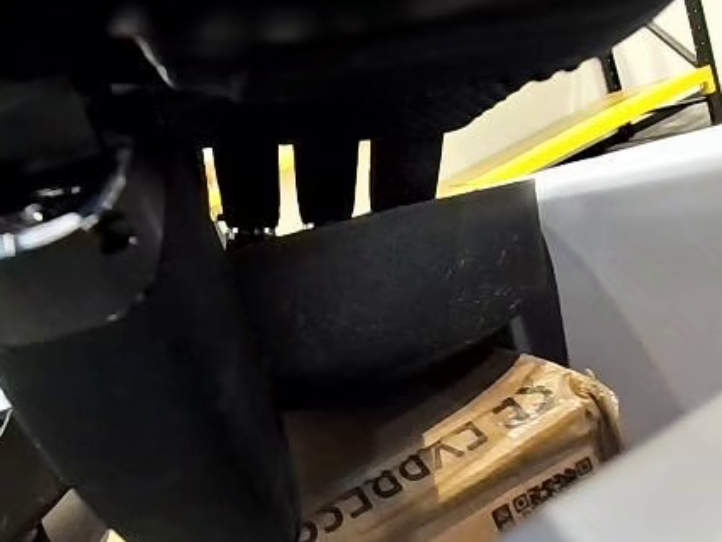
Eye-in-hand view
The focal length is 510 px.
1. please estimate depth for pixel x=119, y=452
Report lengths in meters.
0.060m.
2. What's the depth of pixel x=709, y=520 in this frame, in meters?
0.062m.
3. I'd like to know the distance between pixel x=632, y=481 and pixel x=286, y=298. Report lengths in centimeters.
5.3cm.
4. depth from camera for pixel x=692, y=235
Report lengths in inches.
6.0in.
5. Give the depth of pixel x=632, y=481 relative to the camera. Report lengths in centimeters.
6.7cm.
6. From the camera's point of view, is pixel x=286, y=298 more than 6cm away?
Yes.
